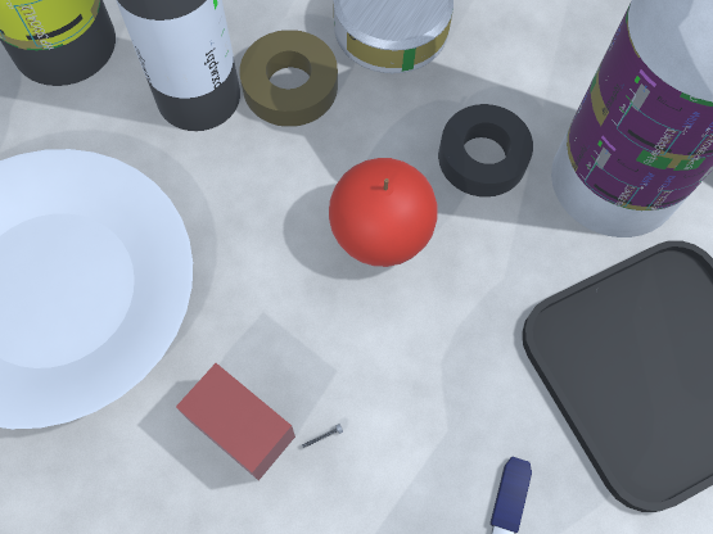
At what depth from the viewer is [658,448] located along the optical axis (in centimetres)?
46.5

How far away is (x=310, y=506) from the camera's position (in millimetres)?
452

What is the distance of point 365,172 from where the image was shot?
0.469m

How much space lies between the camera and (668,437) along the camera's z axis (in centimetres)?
46.8

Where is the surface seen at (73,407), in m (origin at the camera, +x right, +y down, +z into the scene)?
(-0.166, 0.083, 0.455)

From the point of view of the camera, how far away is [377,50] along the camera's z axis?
0.543m

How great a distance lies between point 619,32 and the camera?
0.409 metres

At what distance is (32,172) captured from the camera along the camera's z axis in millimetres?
516

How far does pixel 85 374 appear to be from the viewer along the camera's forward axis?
470mm

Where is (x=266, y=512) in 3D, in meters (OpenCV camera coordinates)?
(-0.052, 0.143, 0.450)

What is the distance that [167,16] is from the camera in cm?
43.8

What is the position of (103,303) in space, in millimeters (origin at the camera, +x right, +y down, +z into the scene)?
(-161, 23, 493)
